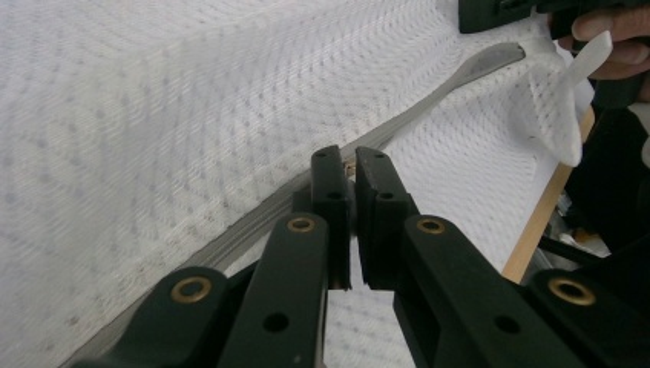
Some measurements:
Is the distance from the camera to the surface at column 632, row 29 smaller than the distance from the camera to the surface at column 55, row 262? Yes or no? No
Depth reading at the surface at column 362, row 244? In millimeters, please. About 91mm
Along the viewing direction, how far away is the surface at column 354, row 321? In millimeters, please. About 130mm
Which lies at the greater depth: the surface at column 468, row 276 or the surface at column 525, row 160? The surface at column 525, row 160
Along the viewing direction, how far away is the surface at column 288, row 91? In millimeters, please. About 152mm
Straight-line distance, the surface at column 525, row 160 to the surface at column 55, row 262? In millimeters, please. About 249mm
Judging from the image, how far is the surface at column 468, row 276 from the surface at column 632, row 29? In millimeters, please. About 232mm
